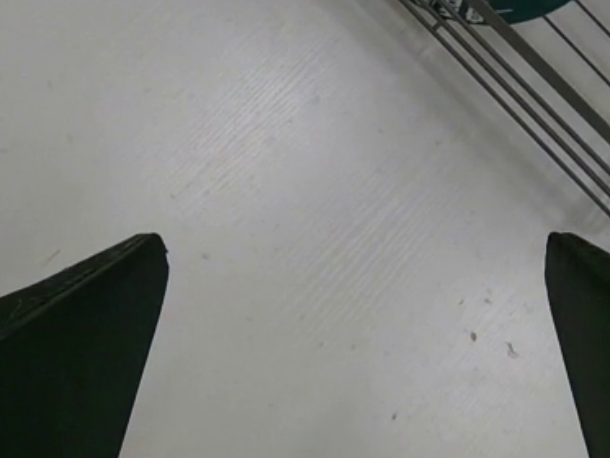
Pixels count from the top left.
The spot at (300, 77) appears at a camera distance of 40.3 cm.
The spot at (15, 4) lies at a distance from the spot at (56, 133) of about 8.0 cm.
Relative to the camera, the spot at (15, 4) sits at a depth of 37.9 cm.
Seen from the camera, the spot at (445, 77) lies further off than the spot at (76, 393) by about 30.5 cm.
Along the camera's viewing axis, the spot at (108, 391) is 12.7 cm out.
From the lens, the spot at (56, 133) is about 37.6 cm away.
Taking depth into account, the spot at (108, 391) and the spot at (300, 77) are 30.5 cm apart.
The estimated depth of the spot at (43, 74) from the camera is 37.8 cm.
